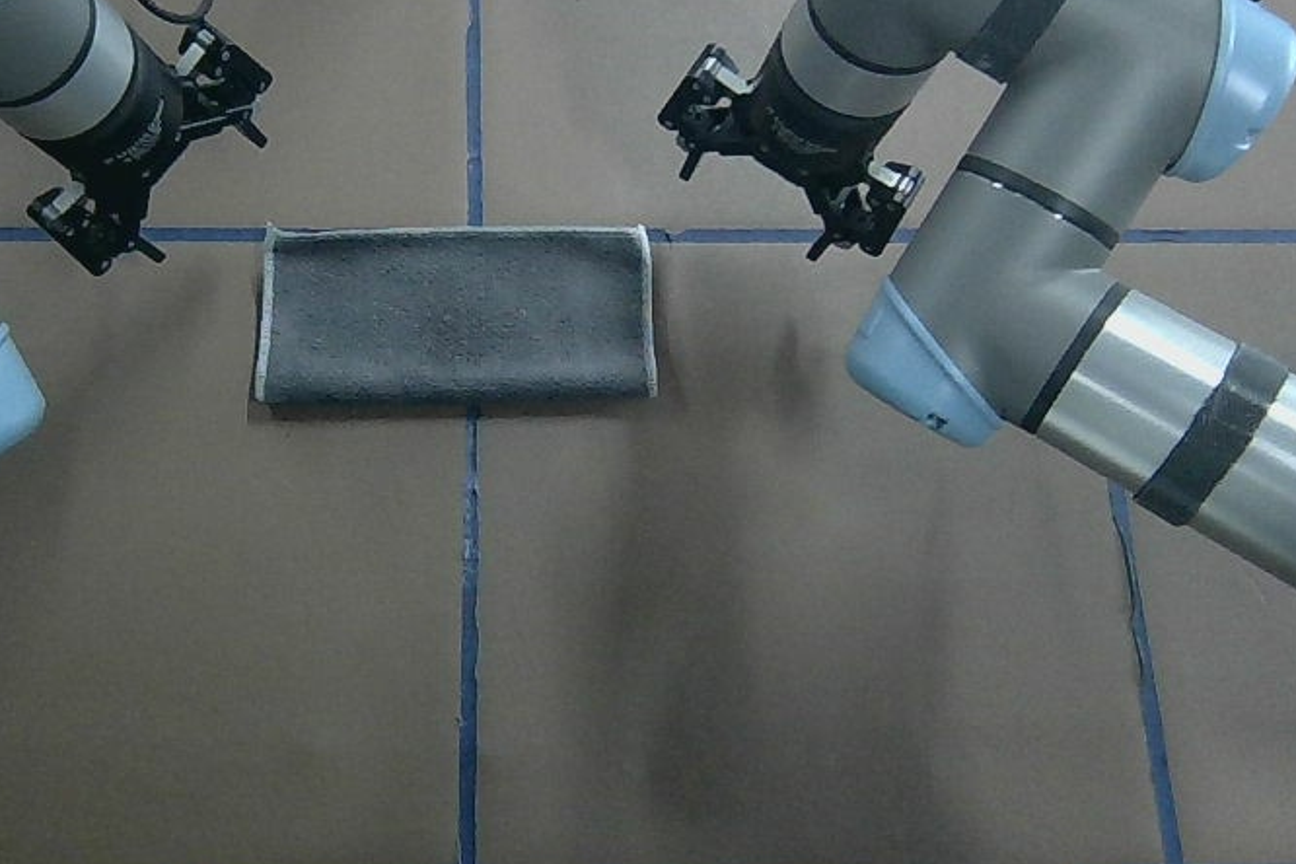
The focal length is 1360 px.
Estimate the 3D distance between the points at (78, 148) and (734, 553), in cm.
43.8
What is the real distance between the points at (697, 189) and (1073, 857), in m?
0.462
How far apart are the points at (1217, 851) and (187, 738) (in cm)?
58.6
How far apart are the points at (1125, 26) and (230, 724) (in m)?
0.582
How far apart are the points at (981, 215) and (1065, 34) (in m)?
0.079
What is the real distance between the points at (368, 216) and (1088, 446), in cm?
49.0
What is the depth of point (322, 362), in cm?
85.1
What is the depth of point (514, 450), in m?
0.847
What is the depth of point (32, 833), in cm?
76.4
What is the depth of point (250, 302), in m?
0.880
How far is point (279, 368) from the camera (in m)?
0.848
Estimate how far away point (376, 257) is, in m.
0.882
